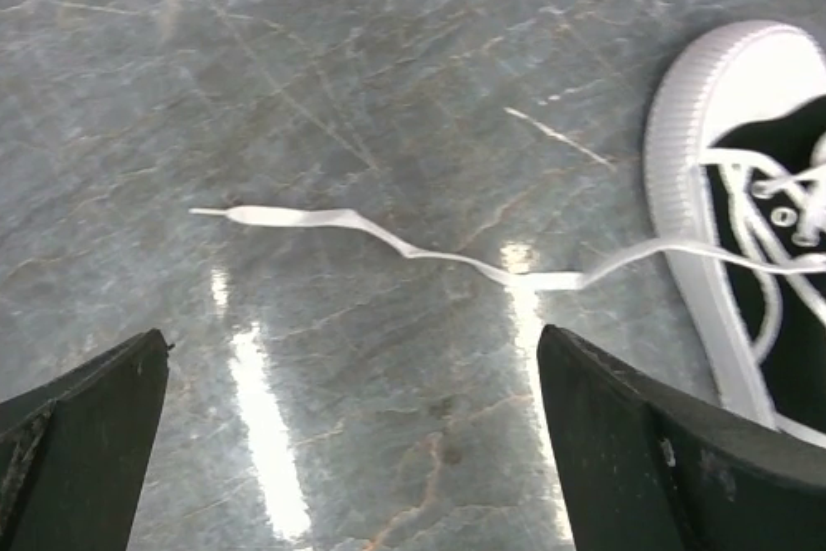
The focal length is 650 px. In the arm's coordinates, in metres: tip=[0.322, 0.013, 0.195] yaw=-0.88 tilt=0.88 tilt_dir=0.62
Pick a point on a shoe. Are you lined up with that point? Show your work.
Shoe: pixel (755, 161)
Spot straight below the gripper: (329, 297)
Error right in the image: about 0.203 m
Error up in the image: about 0.065 m
Image right, in the arm's axes = (cos(yaw), sin(yaw)) = (cos(-0.88), sin(-0.88)) = (0.637, -0.771)
Image up, in the arm's axes = (-sin(yaw), cos(yaw)) = (0.771, 0.637)
Move = error right * image right + error up * image up = 0.203 * (0.637, -0.771) + 0.065 * (0.771, 0.637) = (0.179, -0.115) m
Target = tip + move = (0.322, 0.013) + (0.179, -0.115) = (0.501, -0.102) m
Length of the move = sqrt(0.179^2 + (-0.115)^2) = 0.213 m
Lined up (within 0.02 m)? 0.213 >= 0.02, so no
